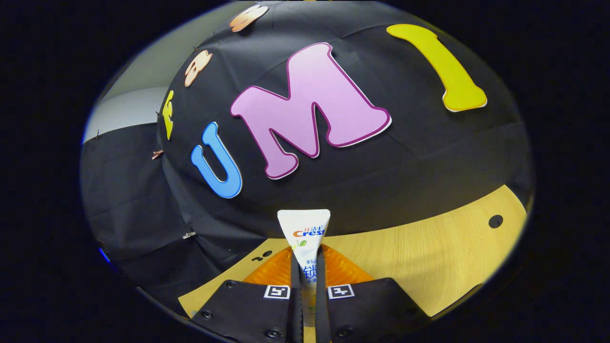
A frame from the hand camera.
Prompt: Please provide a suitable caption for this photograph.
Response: A robotic gripper holds a Crest tube before a dark backdrop with colourful letters.

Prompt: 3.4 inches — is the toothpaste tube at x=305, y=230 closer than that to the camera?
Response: Nope

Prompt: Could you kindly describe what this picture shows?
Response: A fisheye view shows a gripper with orange and black fingers grasping a white tube above a wooden surface, with large colourful letters on black fabric behind it.

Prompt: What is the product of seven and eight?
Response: Fifty-six.

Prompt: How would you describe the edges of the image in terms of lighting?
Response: Very dark, with heavy black vignetting.

